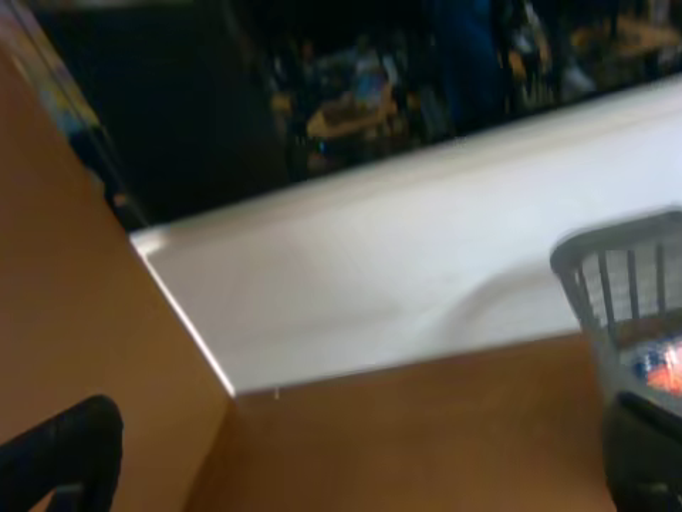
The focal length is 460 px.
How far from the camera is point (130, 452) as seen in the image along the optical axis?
72.4 centimetres

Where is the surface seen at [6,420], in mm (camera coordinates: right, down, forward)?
(-392, 193, 569)

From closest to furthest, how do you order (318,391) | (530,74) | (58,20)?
(530,74) < (58,20) < (318,391)

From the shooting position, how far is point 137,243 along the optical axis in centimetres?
85.4

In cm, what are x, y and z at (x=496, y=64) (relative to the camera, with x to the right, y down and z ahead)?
(22.9, -28.1, 65.9)

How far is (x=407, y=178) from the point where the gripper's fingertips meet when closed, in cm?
65.4

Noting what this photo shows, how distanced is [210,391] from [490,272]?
0.598m

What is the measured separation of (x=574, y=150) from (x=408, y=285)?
0.347 metres

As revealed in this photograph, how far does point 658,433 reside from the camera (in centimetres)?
7.2

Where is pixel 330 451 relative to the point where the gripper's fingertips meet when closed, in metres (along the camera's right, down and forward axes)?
(-0.023, 0.300, 0.695)

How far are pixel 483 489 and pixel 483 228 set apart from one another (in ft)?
1.287

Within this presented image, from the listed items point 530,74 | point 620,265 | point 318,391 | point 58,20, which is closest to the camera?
point 620,265

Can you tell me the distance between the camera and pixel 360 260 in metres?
0.807

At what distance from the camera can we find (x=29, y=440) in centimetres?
7.7

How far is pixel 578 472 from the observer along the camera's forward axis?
60.1 centimetres

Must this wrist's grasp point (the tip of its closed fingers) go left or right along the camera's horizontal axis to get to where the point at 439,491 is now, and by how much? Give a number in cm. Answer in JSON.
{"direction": "right", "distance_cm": 13.7}

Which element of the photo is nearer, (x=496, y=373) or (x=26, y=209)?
(x=26, y=209)

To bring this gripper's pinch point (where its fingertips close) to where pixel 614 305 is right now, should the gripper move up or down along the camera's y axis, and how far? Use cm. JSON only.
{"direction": "down", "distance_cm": 3.6}

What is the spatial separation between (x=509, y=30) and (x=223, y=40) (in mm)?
423

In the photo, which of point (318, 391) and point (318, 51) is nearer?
point (318, 51)

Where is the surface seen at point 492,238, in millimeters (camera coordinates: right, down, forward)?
(252, -29, 749)

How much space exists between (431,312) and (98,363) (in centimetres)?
54.4

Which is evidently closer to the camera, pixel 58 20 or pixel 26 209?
pixel 26 209

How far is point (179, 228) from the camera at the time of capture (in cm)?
84.2

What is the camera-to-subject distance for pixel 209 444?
90.4 cm

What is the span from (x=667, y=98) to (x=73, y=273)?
895 mm

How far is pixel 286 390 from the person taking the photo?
3.165ft
